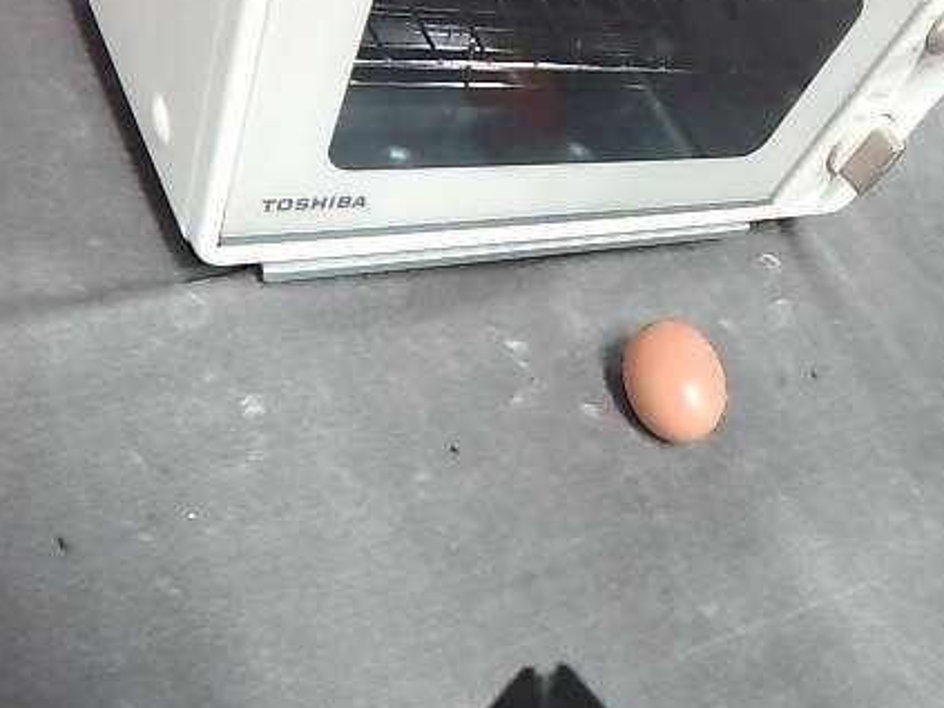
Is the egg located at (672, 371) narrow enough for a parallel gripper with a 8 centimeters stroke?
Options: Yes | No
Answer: Yes
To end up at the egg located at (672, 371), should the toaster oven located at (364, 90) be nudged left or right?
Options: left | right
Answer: right
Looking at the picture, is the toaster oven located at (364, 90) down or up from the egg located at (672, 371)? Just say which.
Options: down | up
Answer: up
